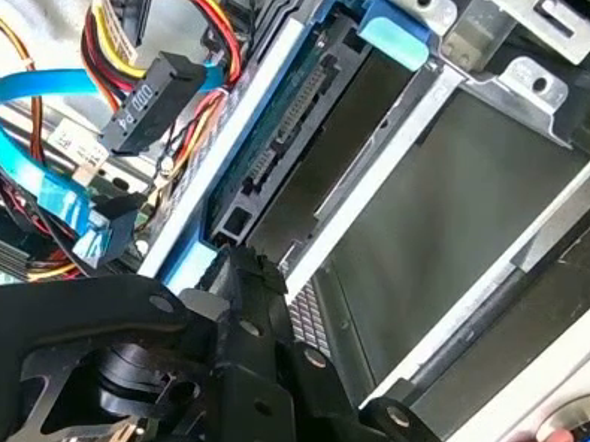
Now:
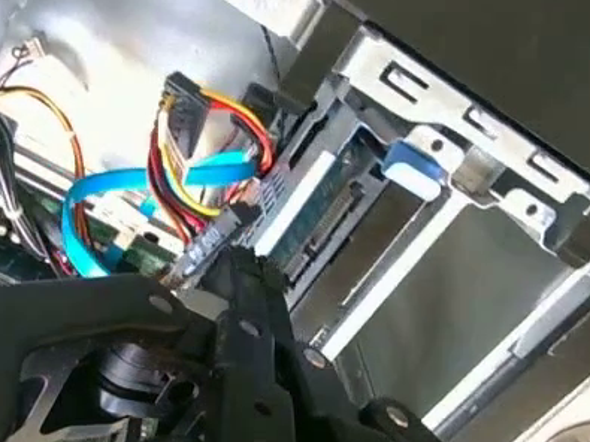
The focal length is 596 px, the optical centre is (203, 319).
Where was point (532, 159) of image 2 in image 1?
[541, 4]
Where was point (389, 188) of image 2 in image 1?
[368, 61]
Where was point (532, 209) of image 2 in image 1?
[540, 84]
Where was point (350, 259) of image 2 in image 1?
[323, 154]
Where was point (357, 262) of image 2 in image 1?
[332, 159]
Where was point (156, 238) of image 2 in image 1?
[125, 184]
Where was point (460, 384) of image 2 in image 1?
[455, 307]
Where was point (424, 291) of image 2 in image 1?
[417, 230]
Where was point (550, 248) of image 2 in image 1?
[560, 135]
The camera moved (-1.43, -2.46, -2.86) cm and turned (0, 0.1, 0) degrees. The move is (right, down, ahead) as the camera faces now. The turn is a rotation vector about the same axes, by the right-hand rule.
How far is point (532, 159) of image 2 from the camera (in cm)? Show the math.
Same point in image 1: (541, 4)
Lens distortion: too large to triangulate
Depth by eye ≈ 15.2 cm
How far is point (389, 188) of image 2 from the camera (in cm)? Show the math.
Same point in image 1: (368, 61)
Lens distortion: small
With the camera's turn undone = (368, 61) rotated by (0, -0.1, 0) degrees = (367, 61)
Shift in y = 61 - 188 = -127 px
Pixels from centre = 61 - 319 = -258 px
Depth = (focal length * move down - pixels from centre * move ahead) / shift = (596 * (-2.46) - (-258) * (-2.86)) / (-127) = (-1466.16 - 737.88) / (-127) = -2204.04 / (-127) = 17.4 cm
